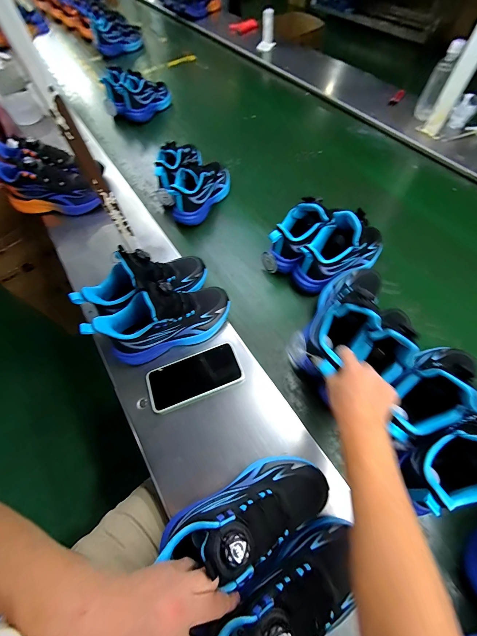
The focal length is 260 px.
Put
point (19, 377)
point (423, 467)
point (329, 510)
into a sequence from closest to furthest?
point (423, 467) < point (329, 510) < point (19, 377)

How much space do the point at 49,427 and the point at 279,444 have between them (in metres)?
1.40

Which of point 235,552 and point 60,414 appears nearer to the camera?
point 235,552

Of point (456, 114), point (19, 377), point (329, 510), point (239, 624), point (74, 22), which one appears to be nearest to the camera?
point (239, 624)

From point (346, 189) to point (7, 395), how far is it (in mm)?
1751

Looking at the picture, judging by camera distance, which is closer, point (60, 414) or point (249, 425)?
point (249, 425)

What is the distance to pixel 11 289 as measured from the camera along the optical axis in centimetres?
99.2

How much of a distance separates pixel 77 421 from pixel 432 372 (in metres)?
1.56

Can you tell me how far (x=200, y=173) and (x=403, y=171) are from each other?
2.117ft

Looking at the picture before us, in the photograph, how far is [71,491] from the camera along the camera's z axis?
4.144ft

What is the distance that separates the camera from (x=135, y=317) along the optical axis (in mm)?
456

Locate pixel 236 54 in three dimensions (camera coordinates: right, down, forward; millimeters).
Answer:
(-7, -1201, 1196)

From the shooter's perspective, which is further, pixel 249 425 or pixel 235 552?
pixel 249 425

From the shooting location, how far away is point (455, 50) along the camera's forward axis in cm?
69.5

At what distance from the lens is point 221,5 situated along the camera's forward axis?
140.9 cm

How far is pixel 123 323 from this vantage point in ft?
1.49

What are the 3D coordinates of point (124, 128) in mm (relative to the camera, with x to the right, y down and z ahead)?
(-423, -705, 975)

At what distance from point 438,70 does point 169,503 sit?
1.23 meters

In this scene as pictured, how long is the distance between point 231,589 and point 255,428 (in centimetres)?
19.7

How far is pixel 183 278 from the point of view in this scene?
1.660 feet

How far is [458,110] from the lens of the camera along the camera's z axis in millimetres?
781

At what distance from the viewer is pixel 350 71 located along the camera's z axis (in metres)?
1.22

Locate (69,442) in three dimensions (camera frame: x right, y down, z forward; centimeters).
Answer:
(-85.3, 62.4, 132.1)
